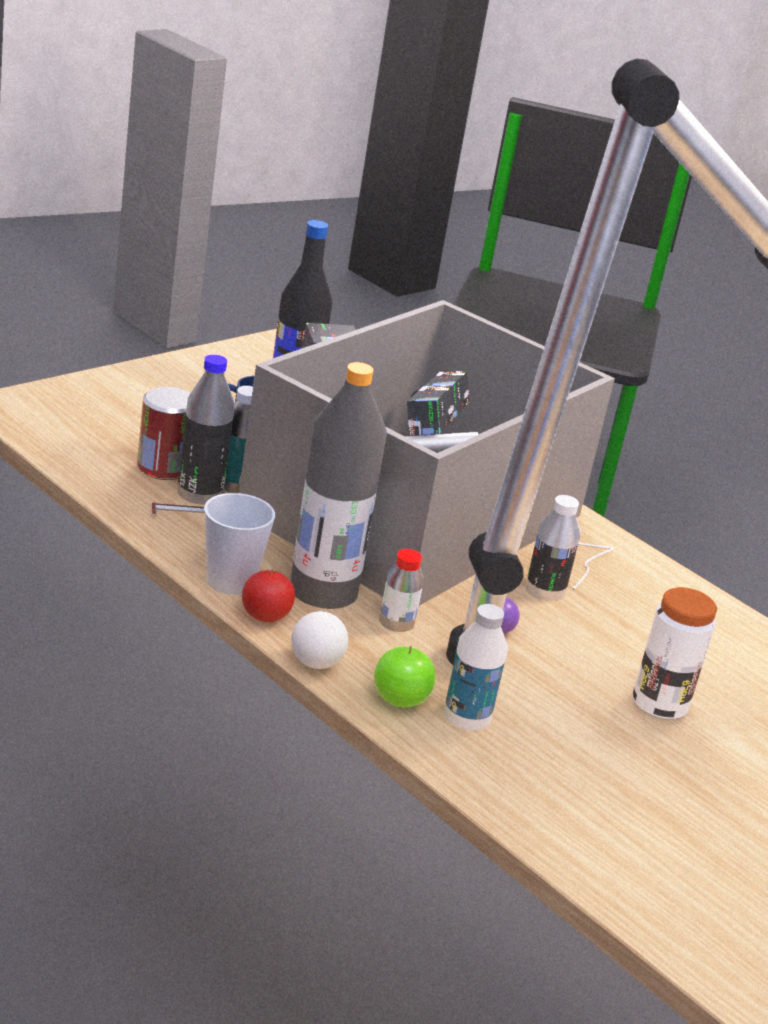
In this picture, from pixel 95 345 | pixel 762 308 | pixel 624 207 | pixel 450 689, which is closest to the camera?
pixel 624 207

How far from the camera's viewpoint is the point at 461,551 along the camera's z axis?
6.881ft

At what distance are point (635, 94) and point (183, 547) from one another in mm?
839

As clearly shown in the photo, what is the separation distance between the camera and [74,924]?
2.408 metres

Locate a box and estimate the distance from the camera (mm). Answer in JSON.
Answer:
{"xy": [438, 403], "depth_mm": 2110}

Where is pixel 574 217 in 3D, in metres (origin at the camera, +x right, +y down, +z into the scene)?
(0.421, -0.651, 3.613)

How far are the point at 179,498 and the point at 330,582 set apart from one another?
12.04 inches

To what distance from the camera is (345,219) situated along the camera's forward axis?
5.194 meters

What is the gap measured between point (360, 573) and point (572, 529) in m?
0.280

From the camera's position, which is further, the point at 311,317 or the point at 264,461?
the point at 311,317

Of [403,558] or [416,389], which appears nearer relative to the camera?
[403,558]

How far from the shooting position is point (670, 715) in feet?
6.334

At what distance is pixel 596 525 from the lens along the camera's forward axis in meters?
2.326

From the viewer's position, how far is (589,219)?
5.582 feet

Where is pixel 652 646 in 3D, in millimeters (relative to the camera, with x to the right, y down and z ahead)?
(313, 157, 1908)

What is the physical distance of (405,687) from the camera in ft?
6.038

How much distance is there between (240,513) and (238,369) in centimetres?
58.7

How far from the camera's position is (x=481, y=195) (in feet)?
18.417
